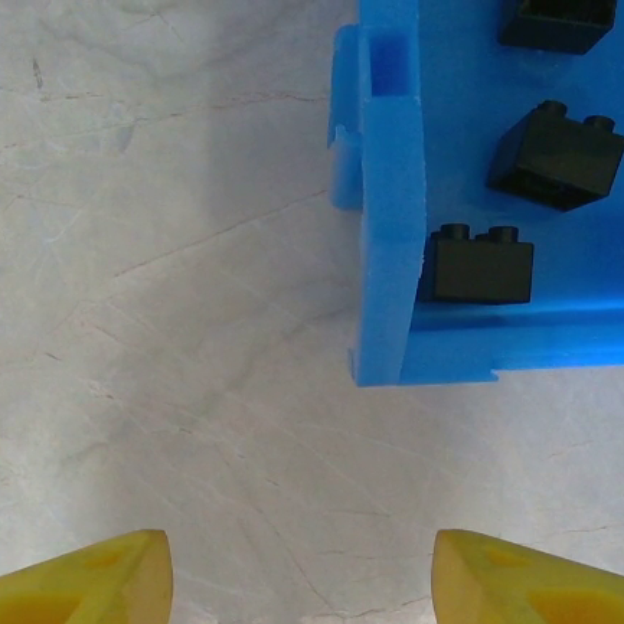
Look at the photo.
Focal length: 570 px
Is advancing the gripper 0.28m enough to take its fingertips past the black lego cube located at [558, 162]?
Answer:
Yes.
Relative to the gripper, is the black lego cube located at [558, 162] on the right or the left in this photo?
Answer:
Right.
